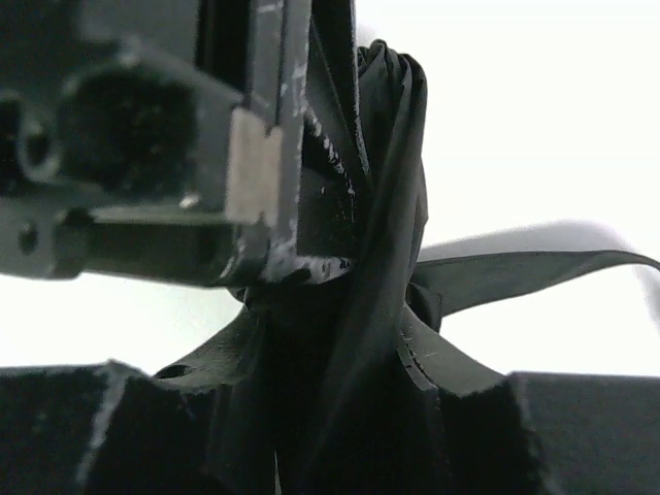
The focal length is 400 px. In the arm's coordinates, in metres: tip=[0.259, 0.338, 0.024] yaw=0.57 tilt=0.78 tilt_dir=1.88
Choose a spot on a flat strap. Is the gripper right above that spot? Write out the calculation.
Flat strap: at (536, 270)
Going straight down, the gripper lands at: (329, 294)
Offset right in the picture ≈ 0.114 m
Offset up in the picture ≈ -0.002 m
Picture right, in the arm's axes = (cos(yaw), sin(yaw)) = (cos(0.57), sin(0.57)) = (0.842, 0.540)
Picture up, in the arm's axes = (-sin(yaw), cos(yaw)) = (-0.540, 0.842)
Move = offset right × picture right + offset up × picture up = 0.114 × (0.842, 0.540) + (-0.002) × (-0.540, 0.842) = (0.097, 0.060) m
Goal = tip + move = (0.259, 0.338) + (0.097, 0.060) = (0.356, 0.398) m
Distance to move = √(0.097² + 0.060²) = 0.114 m
Lined up (within 0.02 m)? 0.114 ≥ 0.02, so no
